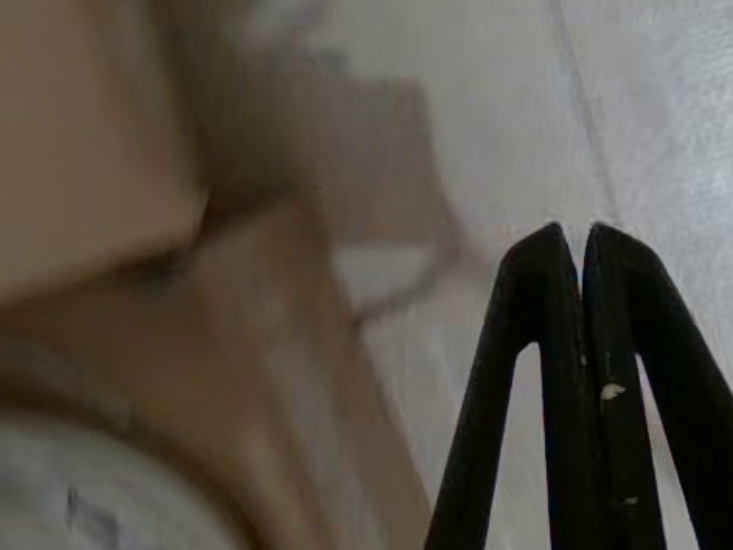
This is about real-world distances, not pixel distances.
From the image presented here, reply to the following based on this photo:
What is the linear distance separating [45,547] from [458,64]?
220 millimetres

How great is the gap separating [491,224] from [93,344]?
0.157 metres

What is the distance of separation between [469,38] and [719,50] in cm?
8.8

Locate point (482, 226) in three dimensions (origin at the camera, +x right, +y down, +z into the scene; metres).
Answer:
(0.043, -0.018, 0.365)

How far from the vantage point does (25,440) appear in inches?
14.37

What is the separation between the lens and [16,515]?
0.357 metres

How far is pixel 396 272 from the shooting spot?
37.3 cm

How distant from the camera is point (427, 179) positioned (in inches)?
14.34

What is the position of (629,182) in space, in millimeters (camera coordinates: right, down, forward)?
(95, -33, 354)

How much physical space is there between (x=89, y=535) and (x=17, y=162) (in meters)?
0.162

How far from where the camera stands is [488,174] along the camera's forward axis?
0.361m

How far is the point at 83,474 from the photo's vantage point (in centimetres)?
36.4

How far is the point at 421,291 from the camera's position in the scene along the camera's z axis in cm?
37.3

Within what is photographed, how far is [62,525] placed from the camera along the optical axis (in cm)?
35.9

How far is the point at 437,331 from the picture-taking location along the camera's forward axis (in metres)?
0.376

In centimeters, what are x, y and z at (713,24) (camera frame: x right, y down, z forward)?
(12.1, -8.7, 33.7)

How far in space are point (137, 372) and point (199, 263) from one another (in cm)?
14.2
